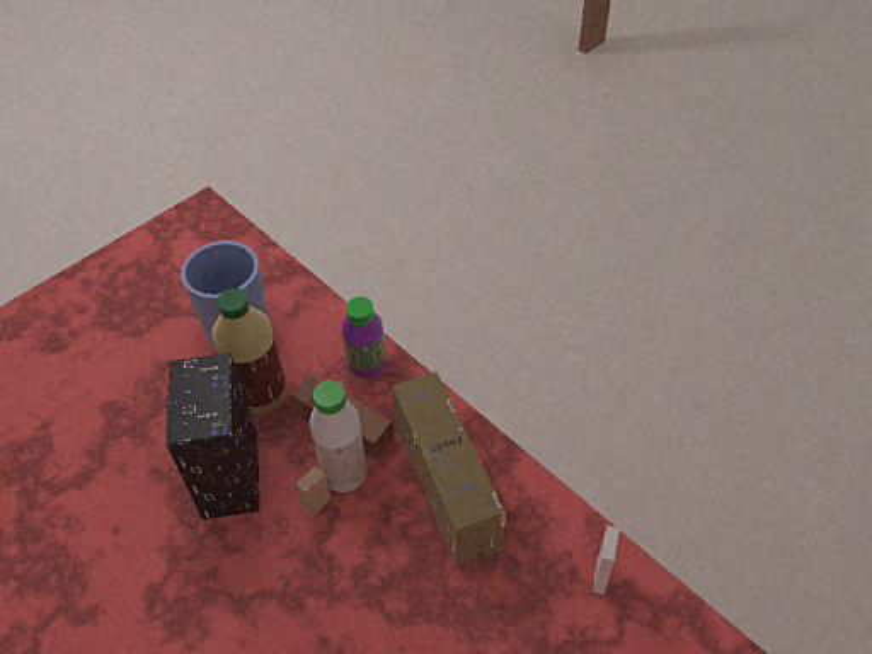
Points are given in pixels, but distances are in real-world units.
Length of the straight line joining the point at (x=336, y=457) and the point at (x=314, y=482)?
34 mm.
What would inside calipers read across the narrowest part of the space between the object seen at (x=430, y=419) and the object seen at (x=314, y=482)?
93 mm.
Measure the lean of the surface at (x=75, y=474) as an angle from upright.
90°.
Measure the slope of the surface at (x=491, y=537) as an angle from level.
90°.
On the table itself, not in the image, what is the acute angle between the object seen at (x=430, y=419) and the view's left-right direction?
69°.
